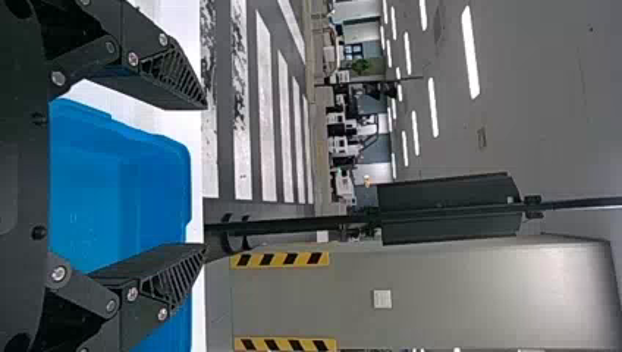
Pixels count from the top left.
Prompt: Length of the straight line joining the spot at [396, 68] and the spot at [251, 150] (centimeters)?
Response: 525.4 centimeters

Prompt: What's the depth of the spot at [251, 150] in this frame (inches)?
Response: 126.9 inches

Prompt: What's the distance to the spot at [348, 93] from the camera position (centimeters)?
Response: 781.7 centimeters

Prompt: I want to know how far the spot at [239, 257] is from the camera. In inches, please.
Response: 99.1 inches

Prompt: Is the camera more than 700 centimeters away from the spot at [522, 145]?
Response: Nope

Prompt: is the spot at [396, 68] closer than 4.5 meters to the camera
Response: Nope

